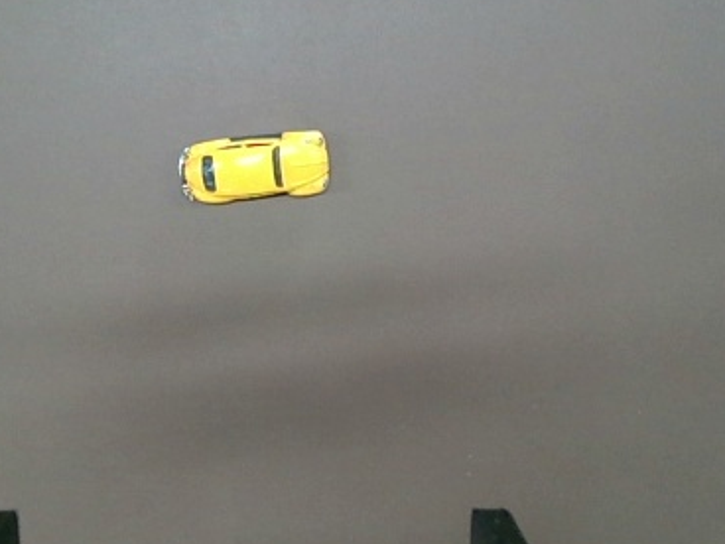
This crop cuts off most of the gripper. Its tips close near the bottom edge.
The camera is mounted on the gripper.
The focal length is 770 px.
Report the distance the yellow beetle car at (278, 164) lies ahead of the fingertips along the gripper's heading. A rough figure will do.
Around 40 centimetres forward.

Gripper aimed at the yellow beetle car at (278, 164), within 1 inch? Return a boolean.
False

